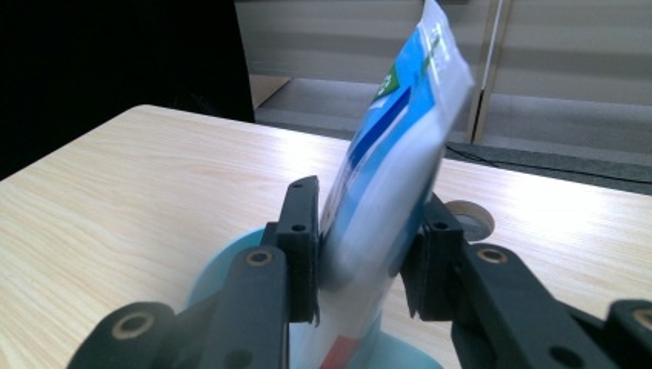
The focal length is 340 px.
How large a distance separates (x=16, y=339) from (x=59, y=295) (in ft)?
0.12

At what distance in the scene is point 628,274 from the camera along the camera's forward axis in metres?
0.24

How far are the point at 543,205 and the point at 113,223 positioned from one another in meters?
0.42

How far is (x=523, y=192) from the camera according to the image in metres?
0.31

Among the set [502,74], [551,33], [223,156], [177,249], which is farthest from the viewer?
[502,74]

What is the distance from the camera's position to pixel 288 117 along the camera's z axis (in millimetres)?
1864

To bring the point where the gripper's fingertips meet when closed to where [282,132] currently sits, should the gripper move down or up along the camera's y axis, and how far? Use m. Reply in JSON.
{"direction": "up", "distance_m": 0.075}

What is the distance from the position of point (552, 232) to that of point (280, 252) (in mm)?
285

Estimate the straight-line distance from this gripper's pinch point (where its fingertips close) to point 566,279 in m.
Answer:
0.22

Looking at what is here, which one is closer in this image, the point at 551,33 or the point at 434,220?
the point at 434,220

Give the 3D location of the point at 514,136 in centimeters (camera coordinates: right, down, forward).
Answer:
(84.1, -21.3, 148.1)

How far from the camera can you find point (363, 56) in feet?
4.71

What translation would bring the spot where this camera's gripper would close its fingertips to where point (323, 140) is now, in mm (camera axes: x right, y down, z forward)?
(-11, -61, 309)

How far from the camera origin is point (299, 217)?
83mm

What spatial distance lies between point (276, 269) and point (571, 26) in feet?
4.57

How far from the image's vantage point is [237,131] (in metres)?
0.46

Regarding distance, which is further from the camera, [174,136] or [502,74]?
[502,74]

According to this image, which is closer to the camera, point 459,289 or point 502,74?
point 459,289

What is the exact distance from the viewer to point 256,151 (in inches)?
16.58

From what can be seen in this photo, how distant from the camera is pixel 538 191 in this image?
31.3cm

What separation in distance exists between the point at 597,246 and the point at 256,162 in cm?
33.8

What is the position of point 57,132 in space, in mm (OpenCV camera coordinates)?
(-853, -163, 1057)

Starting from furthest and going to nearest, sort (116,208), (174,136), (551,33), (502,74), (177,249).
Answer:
(502,74) > (551,33) > (174,136) > (116,208) > (177,249)

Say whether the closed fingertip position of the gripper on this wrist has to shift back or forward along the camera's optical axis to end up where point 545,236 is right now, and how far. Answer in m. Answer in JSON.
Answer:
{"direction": "forward", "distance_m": 0.162}

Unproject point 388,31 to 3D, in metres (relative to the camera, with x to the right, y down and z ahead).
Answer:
(0.250, -0.607, 1.325)

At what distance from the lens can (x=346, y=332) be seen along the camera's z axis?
9.0cm

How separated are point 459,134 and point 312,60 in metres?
0.75
